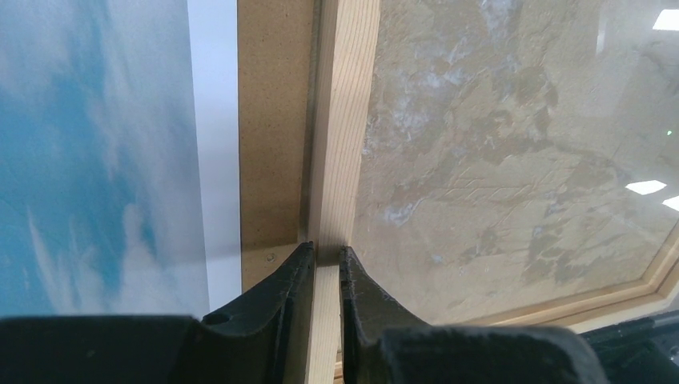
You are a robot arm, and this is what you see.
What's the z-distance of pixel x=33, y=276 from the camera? 12.7 cm
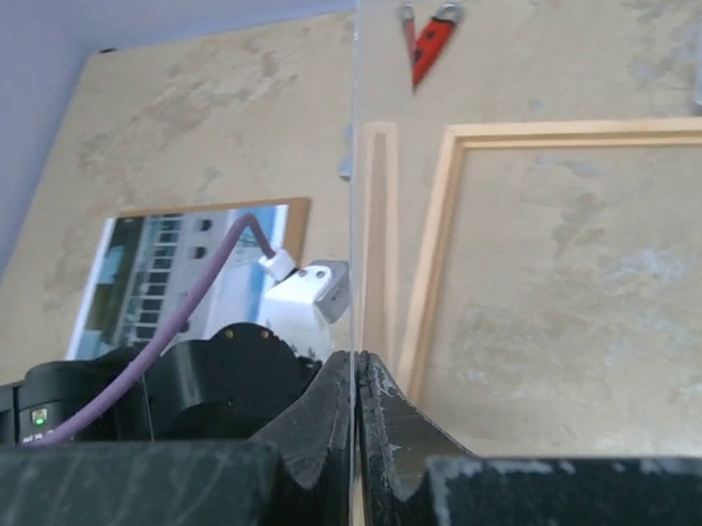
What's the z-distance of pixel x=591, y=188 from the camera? 54.3 cm
